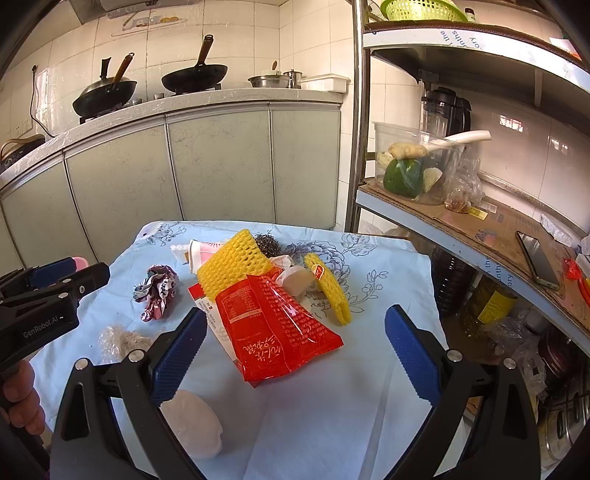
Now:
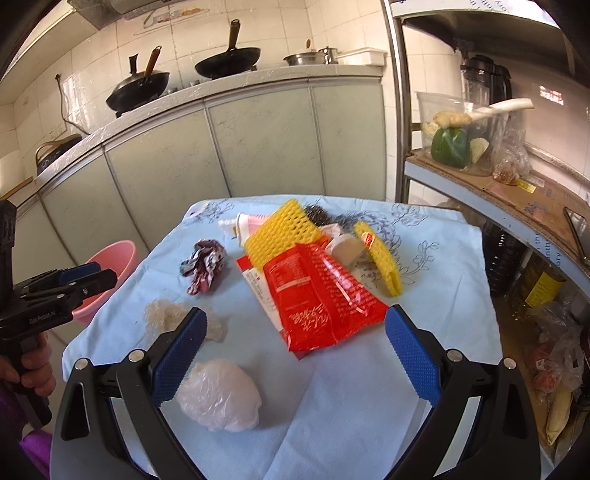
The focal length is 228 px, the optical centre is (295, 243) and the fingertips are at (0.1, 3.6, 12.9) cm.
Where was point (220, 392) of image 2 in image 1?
[182, 421]
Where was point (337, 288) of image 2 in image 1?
[289, 319]
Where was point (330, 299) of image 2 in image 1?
[281, 330]
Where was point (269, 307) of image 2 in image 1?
[222, 337]
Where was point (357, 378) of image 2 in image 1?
[312, 404]
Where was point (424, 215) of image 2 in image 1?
[374, 245]
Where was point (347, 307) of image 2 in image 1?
[298, 338]
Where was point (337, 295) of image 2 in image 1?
[289, 326]
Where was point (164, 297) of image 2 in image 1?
[117, 322]
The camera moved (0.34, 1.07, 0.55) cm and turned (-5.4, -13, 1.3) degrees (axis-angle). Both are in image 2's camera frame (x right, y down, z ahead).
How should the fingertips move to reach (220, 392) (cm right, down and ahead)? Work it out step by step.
In image 1: (182, 421)
Lens distortion: too large to triangulate
Estimated depth ≈ 12.6 cm
Right of the camera ≈ -5.2 cm
Down from the camera ≈ 10.3 cm
Offset = (right, down, depth) - fingertips = (-5.2, 10.3, 12.6) - (0.1, 3.6, 12.9) = (-5.3, 6.7, -0.3) cm
Would closing now pinch that exact spot? no
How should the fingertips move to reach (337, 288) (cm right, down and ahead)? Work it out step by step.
In image 1: (289, 319)
Lens distortion: small
With the camera's turn undone = (289, 319) rotated by (5.4, 13, -1.3) degrees = (342, 297)
Shift in y = 297 - 288 = 9 px, too small to triangulate
Estimated depth ≈ 19.1 cm
Right of the camera ≈ 3.6 cm
Down from the camera ≈ 3.9 cm
Offset = (right, down, depth) - fingertips = (3.6, 3.9, 19.1) - (0.1, 3.6, 12.9) = (3.5, 0.3, 6.2) cm
Would closing now pinch that exact spot? no
